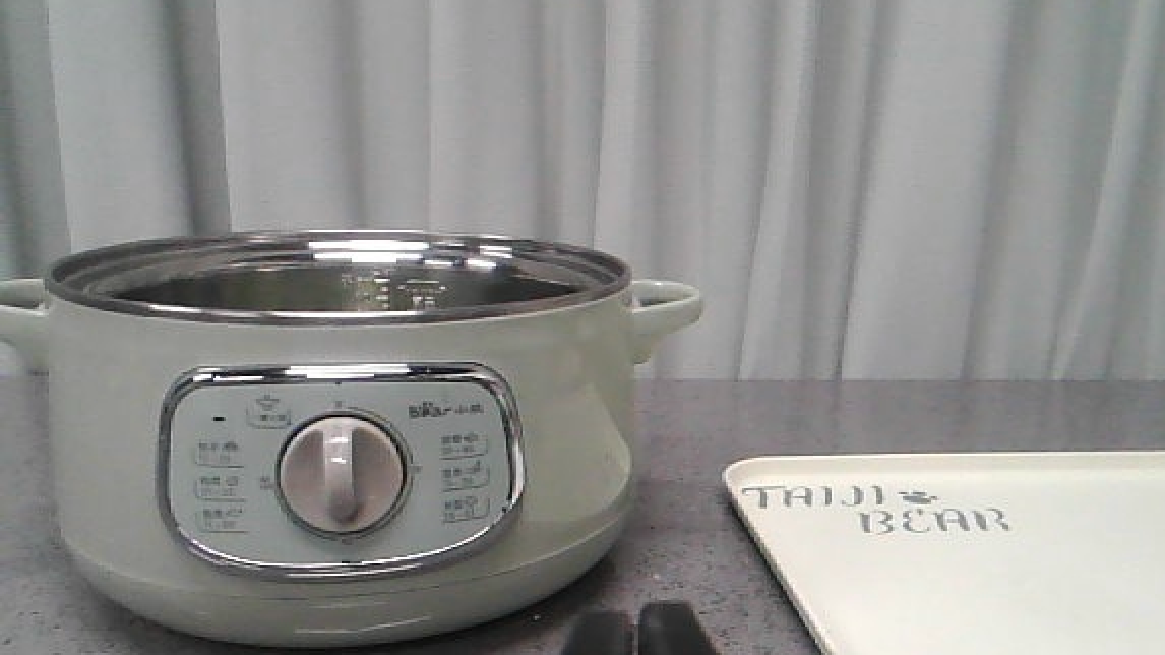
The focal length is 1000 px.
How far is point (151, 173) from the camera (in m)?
0.73
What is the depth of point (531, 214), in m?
0.77
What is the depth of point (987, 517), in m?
0.53
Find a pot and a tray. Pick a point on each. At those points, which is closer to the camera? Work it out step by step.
Pot: pixel (348, 454), depth ≈ 32.6 cm
Tray: pixel (1058, 588), depth ≈ 44.8 cm
Compare the depths: 32.6 < 44.8
Answer: pot
